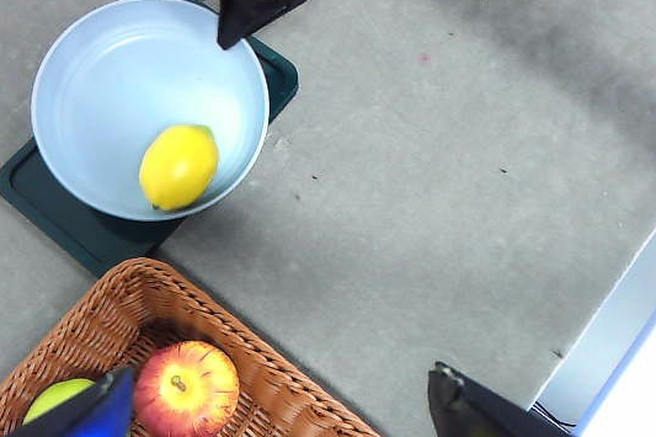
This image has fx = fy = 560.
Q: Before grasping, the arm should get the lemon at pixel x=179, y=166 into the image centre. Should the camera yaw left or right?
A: left
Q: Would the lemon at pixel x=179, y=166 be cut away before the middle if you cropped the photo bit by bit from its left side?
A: yes
